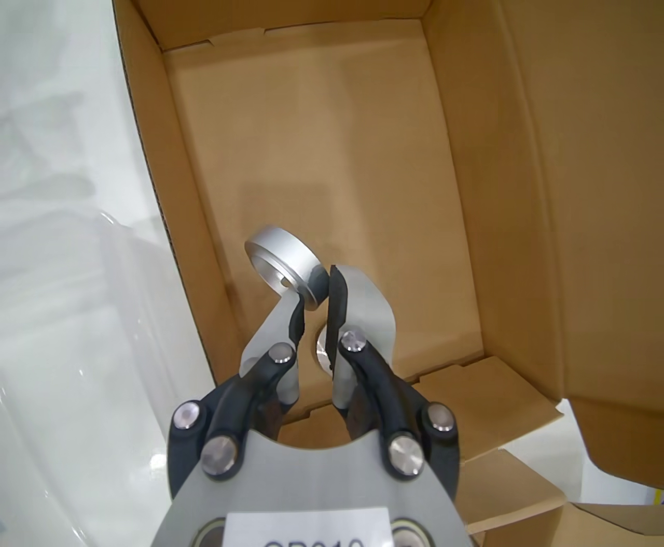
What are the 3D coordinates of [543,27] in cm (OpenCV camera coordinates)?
(11.2, -12.9, 11.2)

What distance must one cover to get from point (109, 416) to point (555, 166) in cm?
34.0

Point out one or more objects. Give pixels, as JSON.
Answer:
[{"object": "metal ring", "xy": [289, 261]}]

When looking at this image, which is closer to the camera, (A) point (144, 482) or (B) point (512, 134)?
(B) point (512, 134)

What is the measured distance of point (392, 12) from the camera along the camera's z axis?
166 mm

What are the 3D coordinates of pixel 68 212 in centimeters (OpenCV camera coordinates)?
(-18.2, -4.2, 16.0)

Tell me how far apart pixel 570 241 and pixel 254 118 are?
8.40 inches

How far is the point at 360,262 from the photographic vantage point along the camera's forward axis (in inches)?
7.58

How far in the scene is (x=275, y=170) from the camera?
0.584ft

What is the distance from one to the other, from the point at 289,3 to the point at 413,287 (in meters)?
0.214

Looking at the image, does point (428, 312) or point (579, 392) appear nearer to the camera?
point (579, 392)

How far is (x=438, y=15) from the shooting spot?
6.38 inches

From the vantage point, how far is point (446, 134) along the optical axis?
0.629ft

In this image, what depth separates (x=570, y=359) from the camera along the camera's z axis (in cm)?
14.3

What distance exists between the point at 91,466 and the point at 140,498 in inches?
1.83

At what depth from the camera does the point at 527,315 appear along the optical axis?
162 millimetres

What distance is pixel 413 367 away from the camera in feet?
0.675
